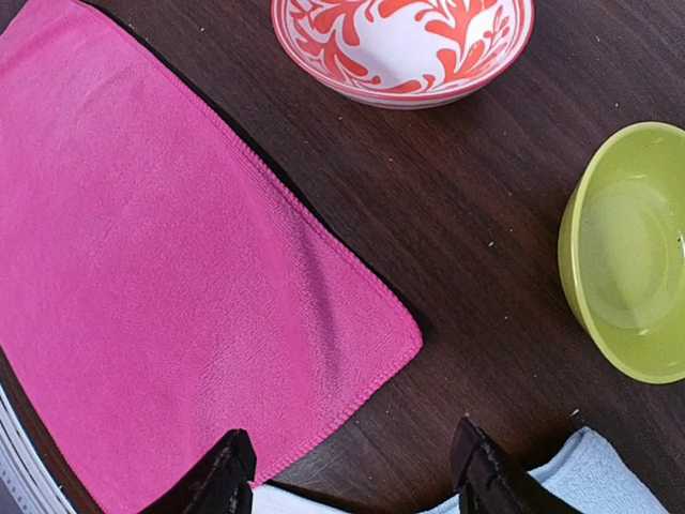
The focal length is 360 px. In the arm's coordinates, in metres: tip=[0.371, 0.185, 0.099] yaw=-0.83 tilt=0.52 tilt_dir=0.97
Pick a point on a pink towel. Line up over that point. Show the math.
Pink towel: at (182, 307)
Going straight down, the gripper lands at: (375, 378)
Offset right in the picture ≈ -0.111 m
Offset up in the picture ≈ 0.035 m
Picture right, in the arm's axes = (cos(yaw), sin(yaw)) = (cos(-0.83), sin(-0.83)) = (0.675, -0.738)
Picture up, in the arm's axes = (-sin(yaw), cos(yaw)) = (0.738, 0.675)
Move = offset right × picture right + offset up × picture up = -0.111 × (0.675, -0.738) + 0.035 × (0.738, 0.675) = (-0.049, 0.106) m
Target = tip + move = (0.371, 0.185) + (-0.049, 0.106) = (0.322, 0.291) m
Length of the move = √((-0.049)² + 0.106²) = 0.117 m
Lined up before the move (within 0.02 m)? 0.117 ≥ 0.02, so no
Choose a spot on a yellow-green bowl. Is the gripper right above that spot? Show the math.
Yellow-green bowl: at (622, 243)
Going straight down, the gripper lands at: (375, 378)
Offset right in the picture ≈ 0.134 m
Offset up in the picture ≈ 0.063 m
Picture right, in the arm's axes = (cos(yaw), sin(yaw)) = (cos(-0.83), sin(-0.83)) = (0.675, -0.738)
Picture up, in the arm's axes = (-sin(yaw), cos(yaw)) = (0.738, 0.675)
Move = offset right × picture right + offset up × picture up = 0.134 × (0.675, -0.738) + 0.063 × (0.738, 0.675) = (0.137, -0.056) m
Target = tip + move = (0.371, 0.185) + (0.137, -0.056) = (0.508, 0.129) m
Length of the move = √(0.137² + (-0.056)²) = 0.148 m
Lined up (within 0.02 m)? 0.148 ≥ 0.02, so no
